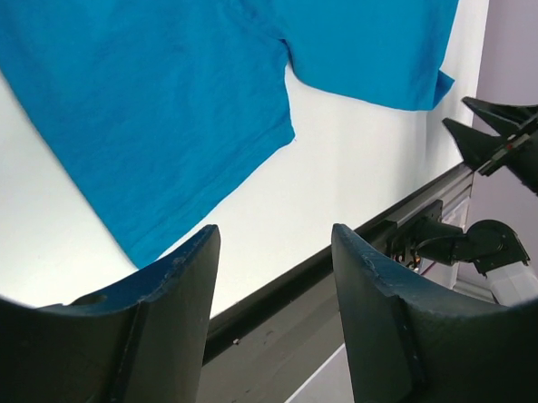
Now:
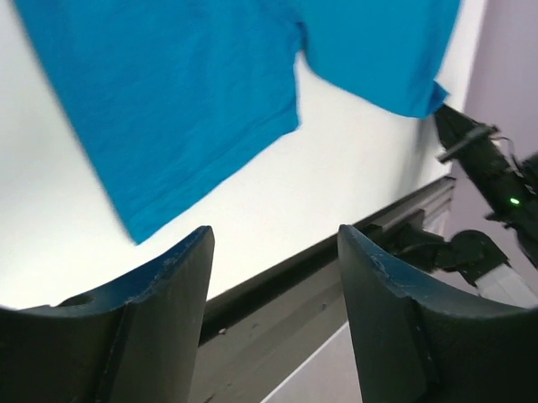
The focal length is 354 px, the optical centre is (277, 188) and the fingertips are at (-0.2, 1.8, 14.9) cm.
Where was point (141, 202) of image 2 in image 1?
[140, 232]
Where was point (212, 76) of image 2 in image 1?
[198, 104]
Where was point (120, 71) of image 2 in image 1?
[106, 114]
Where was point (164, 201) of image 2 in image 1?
[163, 228]
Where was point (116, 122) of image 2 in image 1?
[108, 162]
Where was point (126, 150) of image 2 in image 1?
[120, 186]
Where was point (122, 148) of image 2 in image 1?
[116, 184]
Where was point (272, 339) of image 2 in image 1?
[288, 343]
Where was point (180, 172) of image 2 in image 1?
[176, 198]
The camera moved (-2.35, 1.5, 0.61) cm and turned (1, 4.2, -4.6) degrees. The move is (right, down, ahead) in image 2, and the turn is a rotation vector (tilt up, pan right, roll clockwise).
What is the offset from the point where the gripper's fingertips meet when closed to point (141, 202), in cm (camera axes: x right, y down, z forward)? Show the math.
Match in image 1: (140, 232)
Lens distortion: small
Without the rotation = (140, 232) rotated by (-1, -4.2, 4.6) degrees = (105, 227)
Parallax in x = 105 - 141 = -36 px
Pixels from centre = 105 - 277 = -172 px
Depth = (focal length × move right - pixels from centre × move ahead) / parallax = (354 × (-2.35) - (-172) × 0.61) / (-36) = (-831.9 - (-104.92)) / (-36) = -726.98 / (-36) = 20.2 cm
Right of the camera = (x - centre x) × depth / focal length = (141 - 277) × 20.2 / 354 = -7.8 cm
Down from the camera = (y - centre y) × depth / focal length = (202 - 188) × 20.2 / 354 = 0.8 cm
From the fingertips = (right, down, depth) - fingertips = (-7.8, 0.8, 20.2) - (-0.2, 1.8, 14.9) = (-7.6, -1.0, 5.3) cm
Between the fingers? no
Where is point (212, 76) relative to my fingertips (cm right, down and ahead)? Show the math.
Match in image 1: (198, 104)
Lens distortion: small
Without the rotation = (198, 104) rotated by (-1, -4.2, 4.6) degrees = (178, 102)
Parallax in x = 178 - 212 = -34 px
Pixels from centre = 178 - 277 = -99 px
Depth = (focal length × move right - pixels from centre × move ahead) / parallax = (354 × (-2.35) - (-99) × 0.61) / (-34) = (-831.9 - (-60.39)) / (-34) = -771.51 / (-34) = 22.7 cm
Right of the camera = (x - centre x) × depth / focal length = (212 - 277) × 22.7 / 354 = -4.2 cm
Down from the camera = (y - centre y) × depth / focal length = (76 - 188) × 22.7 / 354 = -7.2 cm
From the fingertips = (right, down, depth) - fingertips = (-4.2, -7.2, 22.7) - (-0.2, 1.8, 14.9) = (-4.0, -9.0, 7.8) cm
Between the fingers? no
